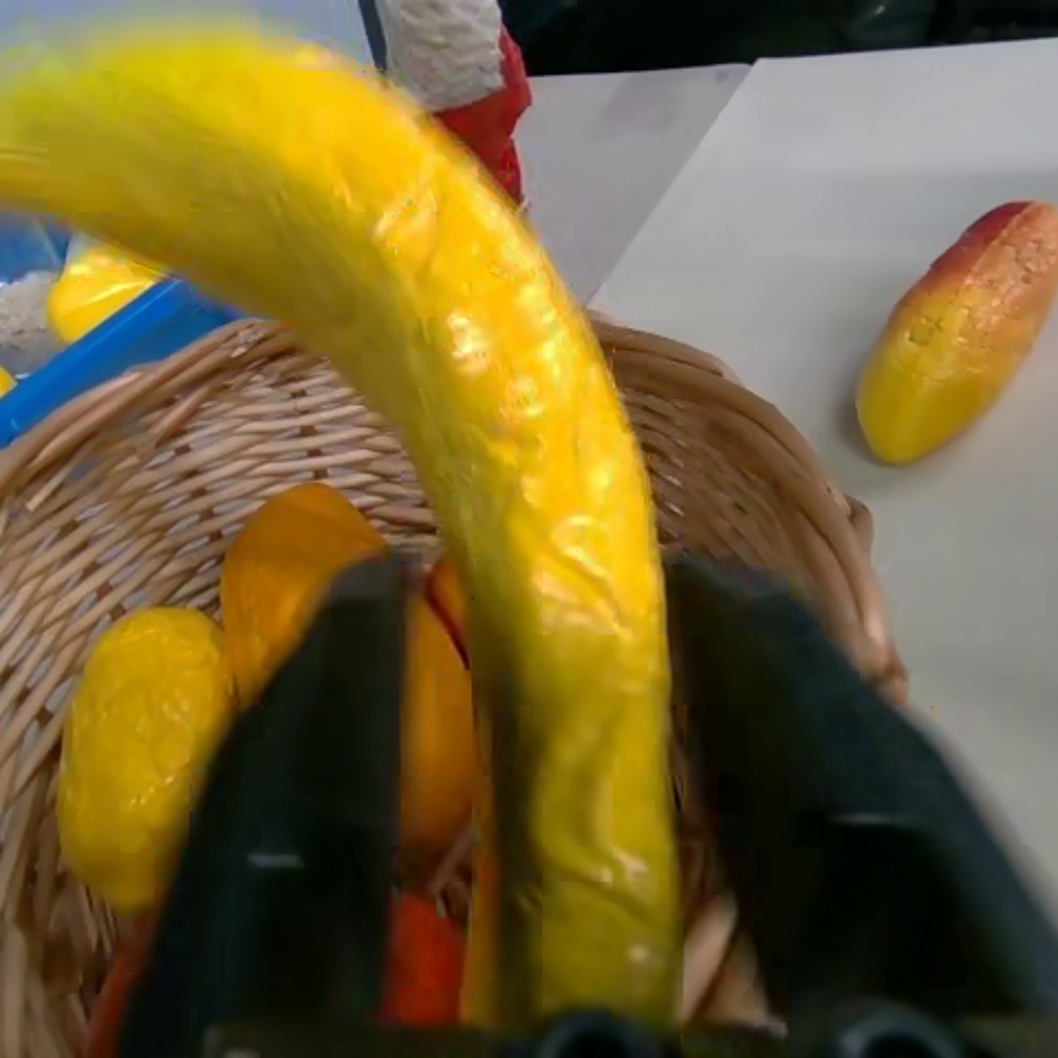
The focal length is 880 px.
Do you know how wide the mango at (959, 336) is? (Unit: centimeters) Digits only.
4.2
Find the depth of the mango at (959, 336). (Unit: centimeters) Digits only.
27.4
